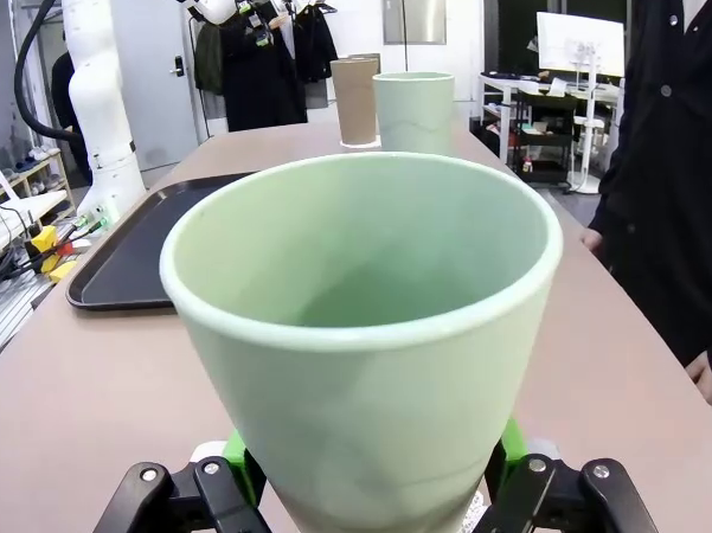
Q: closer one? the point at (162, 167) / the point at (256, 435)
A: point at (256, 435)
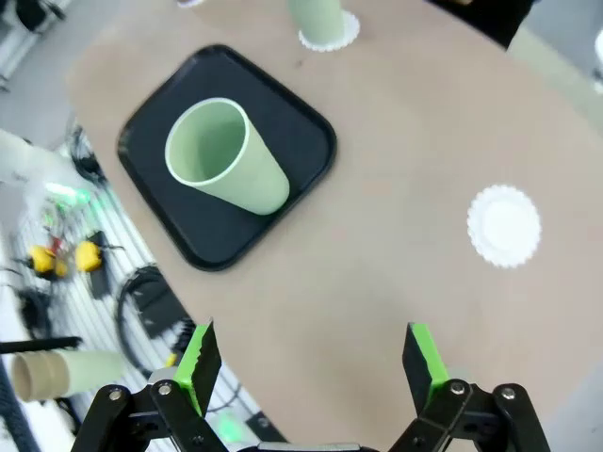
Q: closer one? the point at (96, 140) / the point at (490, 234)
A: point at (490, 234)
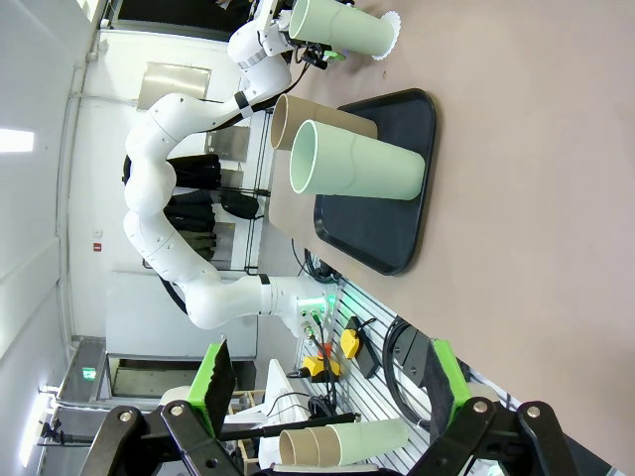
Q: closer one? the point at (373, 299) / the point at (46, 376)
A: point at (373, 299)
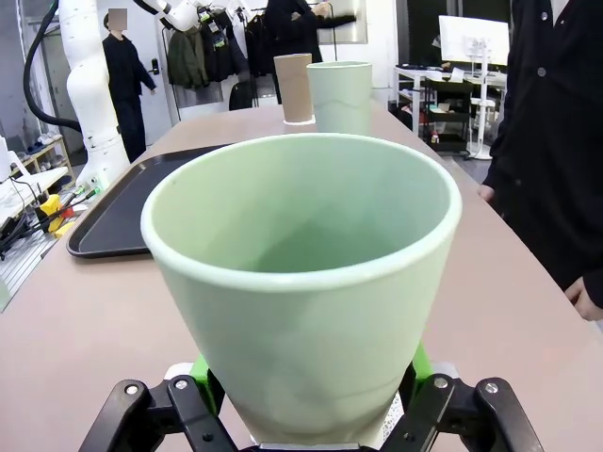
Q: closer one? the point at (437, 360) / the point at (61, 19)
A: point at (437, 360)
